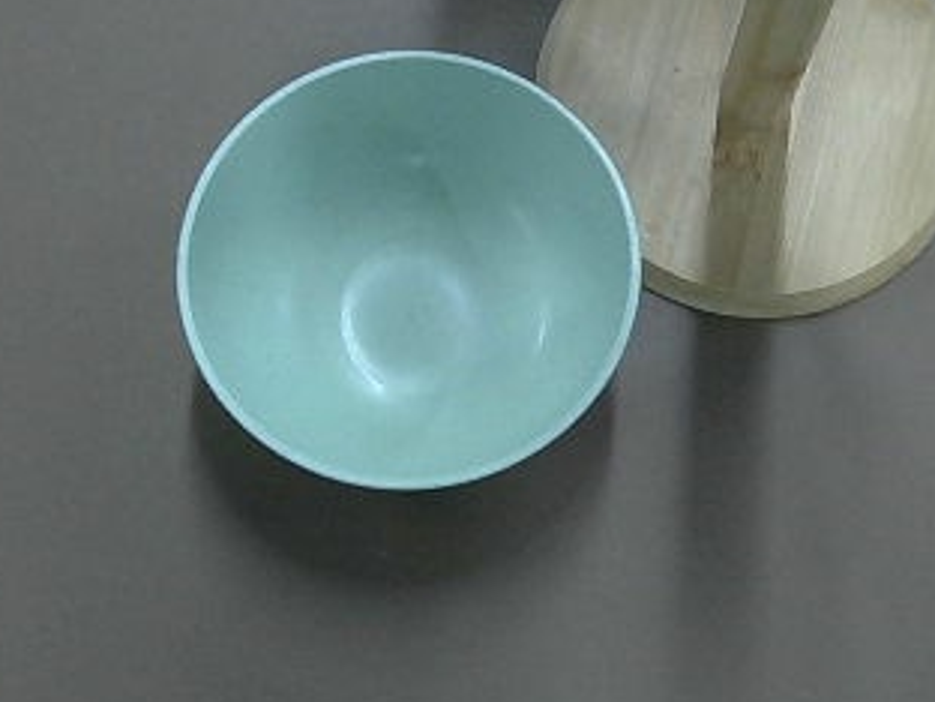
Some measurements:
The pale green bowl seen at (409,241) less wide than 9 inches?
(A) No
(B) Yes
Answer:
B
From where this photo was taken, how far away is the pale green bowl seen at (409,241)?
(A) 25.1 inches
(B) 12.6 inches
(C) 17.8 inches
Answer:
C
